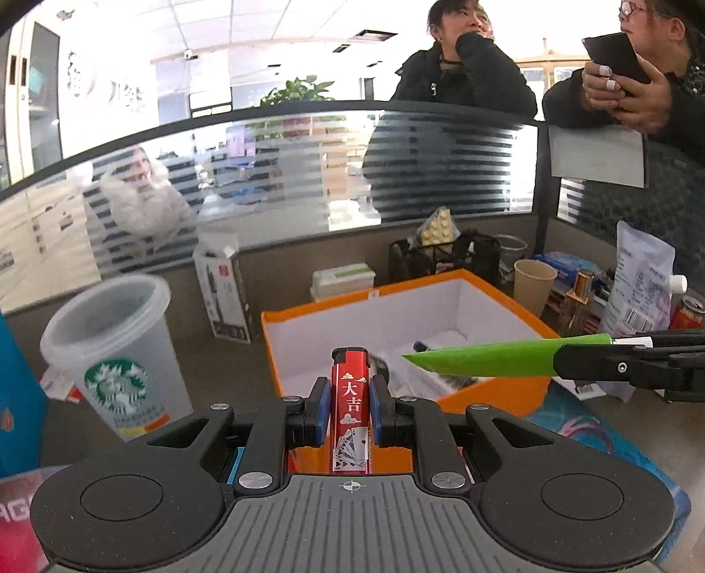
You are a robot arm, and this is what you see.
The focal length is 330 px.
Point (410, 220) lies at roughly 581 millimeters from the camera.
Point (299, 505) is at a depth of 52 millimeters.
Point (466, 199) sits 599 millimeters from the camera.
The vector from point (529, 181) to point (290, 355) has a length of 625 millimeters.
